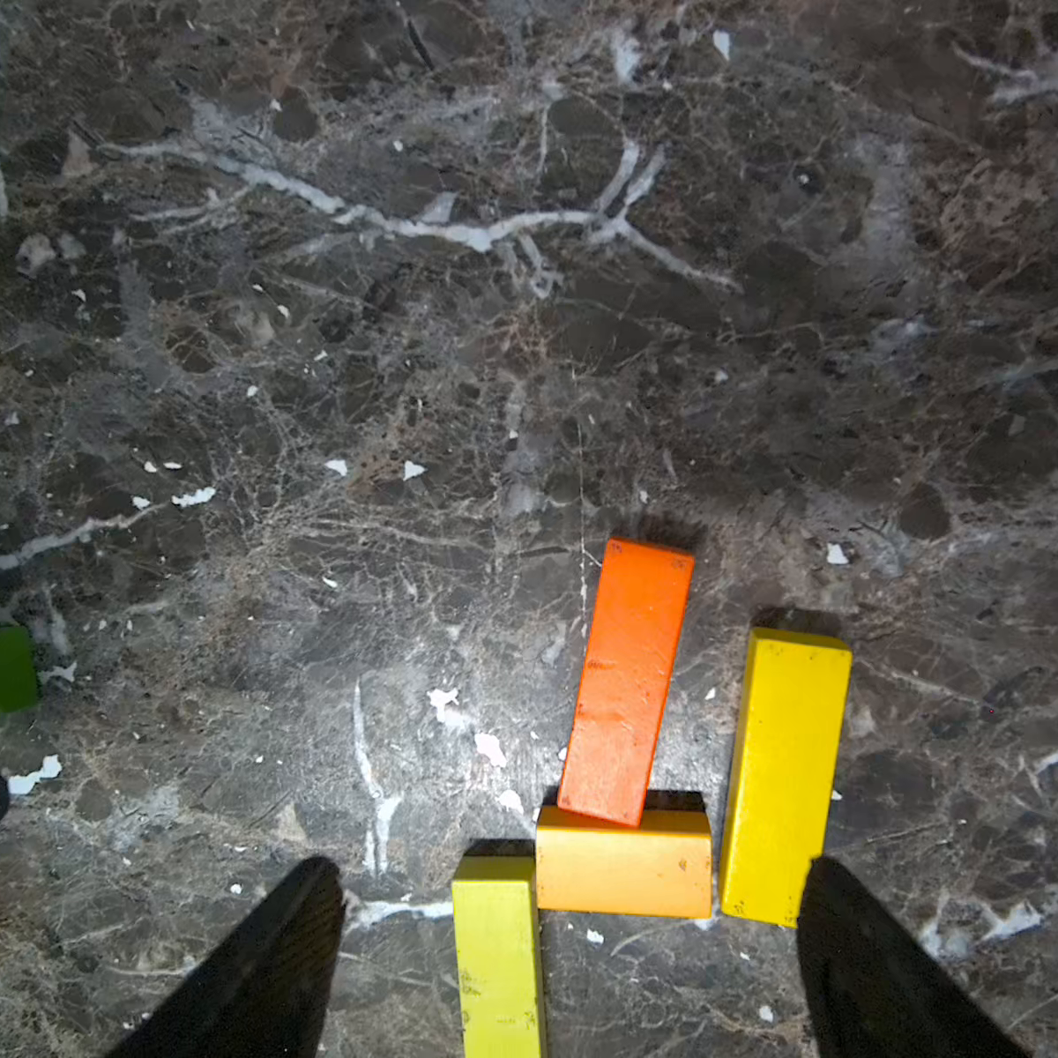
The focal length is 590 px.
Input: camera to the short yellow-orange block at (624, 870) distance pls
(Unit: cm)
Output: The short yellow-orange block at (624, 870) sits about 20.3 centimeters away.
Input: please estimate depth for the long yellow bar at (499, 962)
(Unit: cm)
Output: Somewhere near 21.2 centimeters.
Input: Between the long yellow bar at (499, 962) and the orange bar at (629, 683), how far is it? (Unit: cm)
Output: My estimate is 10.7 centimeters.
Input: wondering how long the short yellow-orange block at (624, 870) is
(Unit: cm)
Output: That's around 5.9 centimeters.
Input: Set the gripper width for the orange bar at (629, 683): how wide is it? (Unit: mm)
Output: 29 millimeters or so.
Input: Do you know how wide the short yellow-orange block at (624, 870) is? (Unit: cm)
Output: Roughly 2.9 centimeters.
